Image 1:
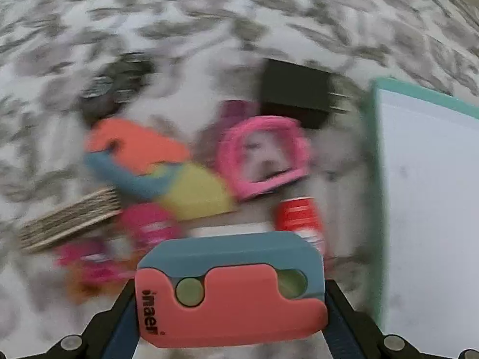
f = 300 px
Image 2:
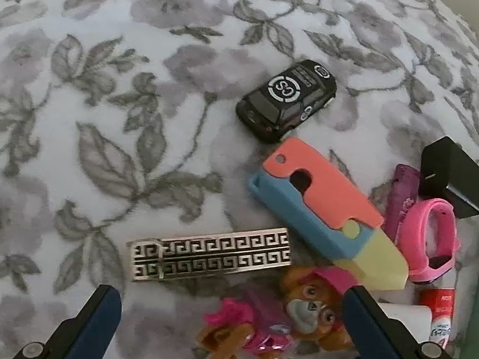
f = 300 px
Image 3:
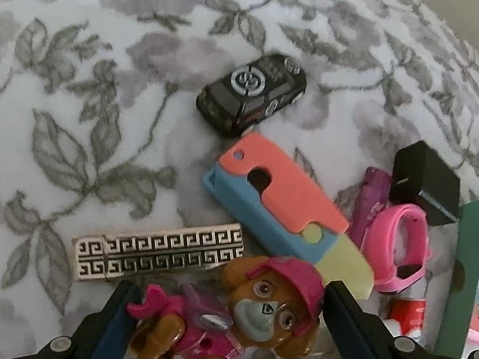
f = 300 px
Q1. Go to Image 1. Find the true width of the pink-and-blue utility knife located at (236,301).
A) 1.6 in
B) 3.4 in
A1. A) 1.6 in

